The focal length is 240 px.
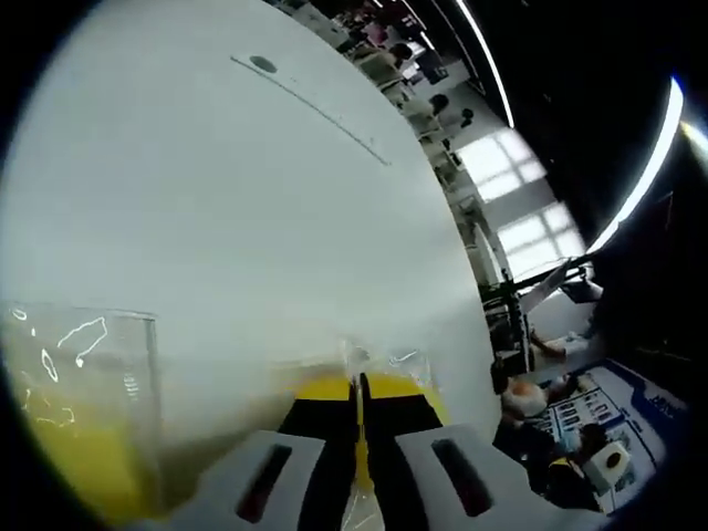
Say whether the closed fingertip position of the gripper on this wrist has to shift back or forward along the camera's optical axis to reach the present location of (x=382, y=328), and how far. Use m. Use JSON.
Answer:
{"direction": "forward", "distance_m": 0.066}

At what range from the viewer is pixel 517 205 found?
3942mm

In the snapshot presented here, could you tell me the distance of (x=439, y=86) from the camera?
4741 millimetres

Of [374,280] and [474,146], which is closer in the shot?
[374,280]

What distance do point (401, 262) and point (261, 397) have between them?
20.5 centimetres

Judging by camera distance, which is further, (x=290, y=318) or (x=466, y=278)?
(x=466, y=278)

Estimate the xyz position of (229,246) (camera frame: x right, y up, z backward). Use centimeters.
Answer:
(-6.8, 1.0, -11.0)

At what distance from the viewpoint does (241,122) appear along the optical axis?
14.1cm

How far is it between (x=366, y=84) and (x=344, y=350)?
790 millimetres

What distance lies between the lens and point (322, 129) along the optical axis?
0.777ft

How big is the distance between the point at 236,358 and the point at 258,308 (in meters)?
0.030

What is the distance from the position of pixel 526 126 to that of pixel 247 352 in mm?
5904

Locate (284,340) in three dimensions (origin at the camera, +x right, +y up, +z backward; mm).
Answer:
(-39, -40, -117)

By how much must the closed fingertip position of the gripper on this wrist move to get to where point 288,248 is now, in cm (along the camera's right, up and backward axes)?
(-4.2, 6.1, -1.8)

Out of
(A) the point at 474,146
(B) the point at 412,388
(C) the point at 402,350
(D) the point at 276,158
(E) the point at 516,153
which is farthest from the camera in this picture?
(A) the point at 474,146

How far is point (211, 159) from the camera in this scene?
11.3cm

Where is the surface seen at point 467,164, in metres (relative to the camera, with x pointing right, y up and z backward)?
(2.514, 2.339, -4.642)

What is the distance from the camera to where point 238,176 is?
12.7cm

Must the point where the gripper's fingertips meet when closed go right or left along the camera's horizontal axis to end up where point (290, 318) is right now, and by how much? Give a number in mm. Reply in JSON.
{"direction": "left", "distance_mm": 36}

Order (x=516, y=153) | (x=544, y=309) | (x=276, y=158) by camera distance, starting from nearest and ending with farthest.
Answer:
(x=276, y=158)
(x=544, y=309)
(x=516, y=153)

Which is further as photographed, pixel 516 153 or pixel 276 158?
pixel 516 153

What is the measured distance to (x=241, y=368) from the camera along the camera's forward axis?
92 millimetres

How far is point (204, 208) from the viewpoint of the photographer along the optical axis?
0.103m

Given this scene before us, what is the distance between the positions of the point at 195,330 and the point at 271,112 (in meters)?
0.196

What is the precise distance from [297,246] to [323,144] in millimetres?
141

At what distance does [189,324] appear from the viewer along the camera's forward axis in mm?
80

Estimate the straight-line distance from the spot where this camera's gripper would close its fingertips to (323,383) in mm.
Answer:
34
